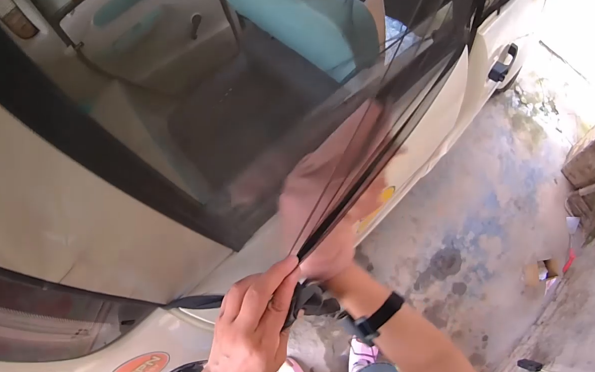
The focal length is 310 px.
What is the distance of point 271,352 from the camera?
253mm

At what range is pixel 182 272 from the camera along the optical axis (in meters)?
0.357

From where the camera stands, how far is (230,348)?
25.8cm

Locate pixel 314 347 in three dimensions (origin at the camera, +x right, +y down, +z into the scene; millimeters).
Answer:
(66, 670, 1163)

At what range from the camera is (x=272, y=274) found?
0.893ft

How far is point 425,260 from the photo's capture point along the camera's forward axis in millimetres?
1221

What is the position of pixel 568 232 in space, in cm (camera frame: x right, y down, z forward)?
(132.4, 24.0, 108.0)

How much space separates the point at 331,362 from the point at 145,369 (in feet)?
3.062

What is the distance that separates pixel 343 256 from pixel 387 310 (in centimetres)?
9.3

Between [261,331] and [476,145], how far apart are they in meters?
1.481

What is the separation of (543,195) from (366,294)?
4.512ft

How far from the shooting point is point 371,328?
1.217 feet

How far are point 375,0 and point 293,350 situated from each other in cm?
131.8

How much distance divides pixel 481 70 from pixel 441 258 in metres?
0.888

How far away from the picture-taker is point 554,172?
1.195 metres

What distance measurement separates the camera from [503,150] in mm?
1316

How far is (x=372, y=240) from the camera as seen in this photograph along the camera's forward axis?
1.326 meters

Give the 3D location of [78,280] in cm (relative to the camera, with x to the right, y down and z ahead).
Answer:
(-27.0, 11.8, 30.1)
